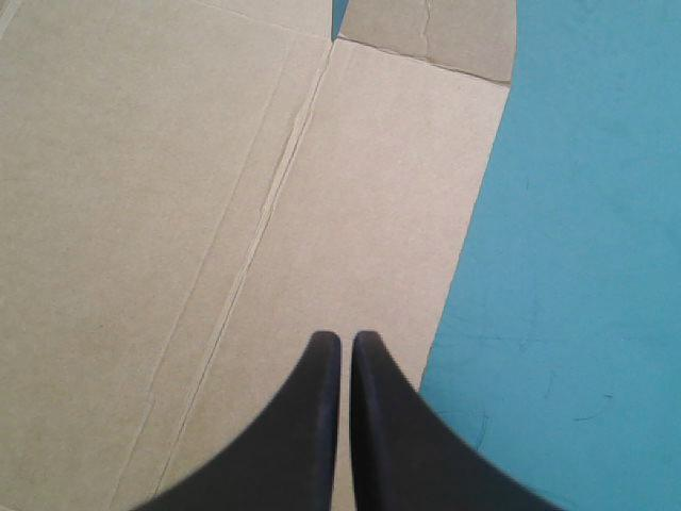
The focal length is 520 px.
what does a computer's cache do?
It keeps frequently used data close at hand so it can be accessed faster.
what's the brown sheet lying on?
The brown cardboard is lying on a blue surface.
What's the distance between the box seen at <426, 213> and the spot at pixel <227, 251>?
About 10.1 centimetres apart.
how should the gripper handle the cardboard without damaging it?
Grip it lightly by an edge and avoid pressing hard on the creases.
What's the camera depth reading for the box seen at <426, 213>?
Roughly 26.4 centimetres from the viewpoint.
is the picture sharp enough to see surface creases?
Yes, fairly sharp
